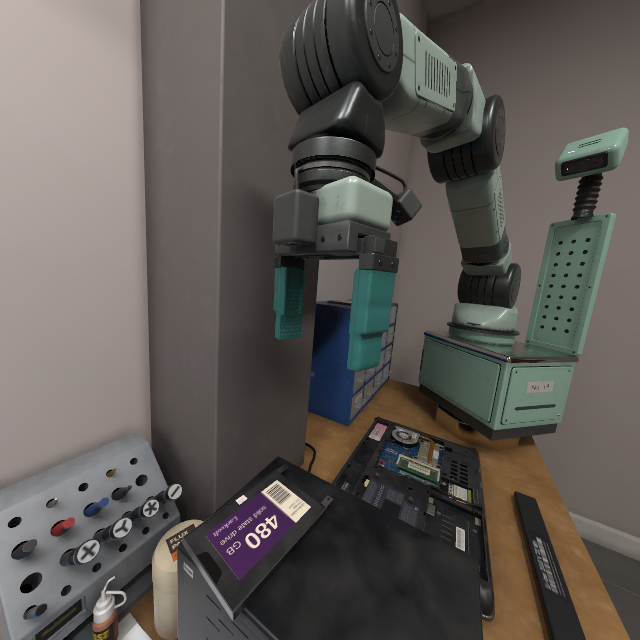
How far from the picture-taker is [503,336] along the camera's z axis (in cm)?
59.2

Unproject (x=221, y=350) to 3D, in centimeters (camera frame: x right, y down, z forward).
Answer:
(-10.9, 3.4, 27.7)

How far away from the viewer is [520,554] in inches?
13.80

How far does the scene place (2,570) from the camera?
202 millimetres

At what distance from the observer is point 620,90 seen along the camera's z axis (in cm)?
101.1

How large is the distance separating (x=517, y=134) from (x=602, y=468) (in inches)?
63.06

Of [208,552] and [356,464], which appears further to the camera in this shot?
[356,464]

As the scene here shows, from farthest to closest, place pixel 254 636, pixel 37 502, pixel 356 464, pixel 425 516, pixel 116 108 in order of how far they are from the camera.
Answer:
pixel 356 464 > pixel 425 516 > pixel 116 108 > pixel 37 502 > pixel 254 636

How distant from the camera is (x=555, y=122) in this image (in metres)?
1.112

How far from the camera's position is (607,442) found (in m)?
1.125

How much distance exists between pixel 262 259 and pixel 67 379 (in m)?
0.254

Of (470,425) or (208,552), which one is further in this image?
(470,425)

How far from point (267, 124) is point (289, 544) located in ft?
1.375

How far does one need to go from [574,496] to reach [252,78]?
1945mm

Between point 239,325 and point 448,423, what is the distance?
1.992 feet

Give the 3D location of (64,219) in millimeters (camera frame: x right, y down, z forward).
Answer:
(-262, -103, 256)

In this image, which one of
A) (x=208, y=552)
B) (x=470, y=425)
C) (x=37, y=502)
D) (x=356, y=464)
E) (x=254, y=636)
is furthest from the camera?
(x=470, y=425)

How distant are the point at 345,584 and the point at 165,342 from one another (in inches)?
12.07

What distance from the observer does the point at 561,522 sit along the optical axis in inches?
16.00

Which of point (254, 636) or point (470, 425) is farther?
point (470, 425)

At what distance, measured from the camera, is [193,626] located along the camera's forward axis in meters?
0.201

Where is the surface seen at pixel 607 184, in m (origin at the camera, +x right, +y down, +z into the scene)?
(1.216, -0.573, 1.052)

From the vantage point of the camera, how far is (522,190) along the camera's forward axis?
46.82 inches
